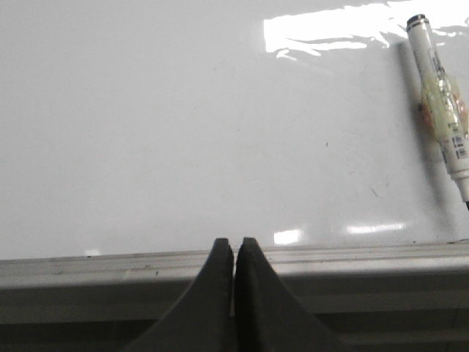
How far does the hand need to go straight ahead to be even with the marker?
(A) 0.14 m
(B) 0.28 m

A

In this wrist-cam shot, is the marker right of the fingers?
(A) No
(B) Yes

B

